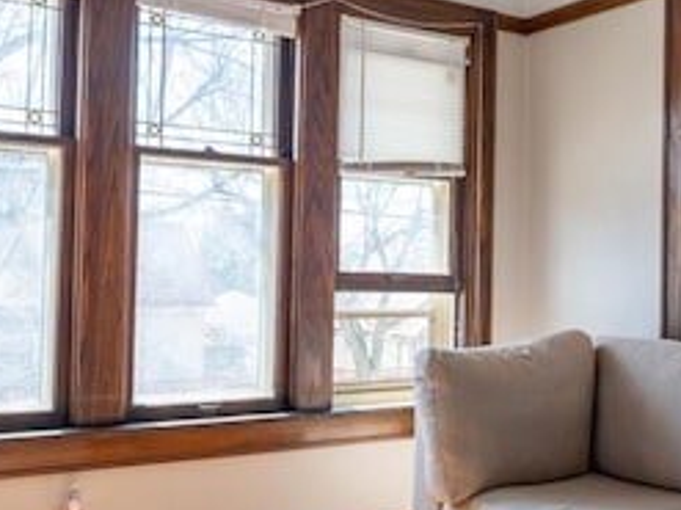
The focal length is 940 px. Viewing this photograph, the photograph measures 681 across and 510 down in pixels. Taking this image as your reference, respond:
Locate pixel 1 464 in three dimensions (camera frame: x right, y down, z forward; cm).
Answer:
(-107, 67, 310)

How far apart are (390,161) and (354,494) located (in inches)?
53.7

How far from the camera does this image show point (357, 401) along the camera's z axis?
12.7ft

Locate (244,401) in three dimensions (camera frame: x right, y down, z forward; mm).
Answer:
(-358, 555, 3618)

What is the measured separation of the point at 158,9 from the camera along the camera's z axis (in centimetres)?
343

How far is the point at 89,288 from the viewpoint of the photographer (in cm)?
327

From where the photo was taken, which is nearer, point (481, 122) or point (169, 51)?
point (169, 51)

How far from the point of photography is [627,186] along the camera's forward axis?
12.2 ft

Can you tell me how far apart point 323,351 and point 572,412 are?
102 centimetres

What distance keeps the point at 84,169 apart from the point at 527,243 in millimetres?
1995

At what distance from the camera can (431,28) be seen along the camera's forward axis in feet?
13.2

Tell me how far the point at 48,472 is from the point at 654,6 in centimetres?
282

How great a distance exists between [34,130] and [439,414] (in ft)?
5.46

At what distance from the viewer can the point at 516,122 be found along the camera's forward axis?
4.24 meters

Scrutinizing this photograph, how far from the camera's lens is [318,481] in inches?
145

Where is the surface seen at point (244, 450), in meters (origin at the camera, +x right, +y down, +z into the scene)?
(-0.35, 0.72, 3.52)

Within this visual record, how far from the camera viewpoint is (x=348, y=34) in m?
3.81

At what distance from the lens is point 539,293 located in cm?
416

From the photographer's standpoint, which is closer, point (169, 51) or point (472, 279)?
point (169, 51)

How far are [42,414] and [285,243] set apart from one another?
42.1 inches
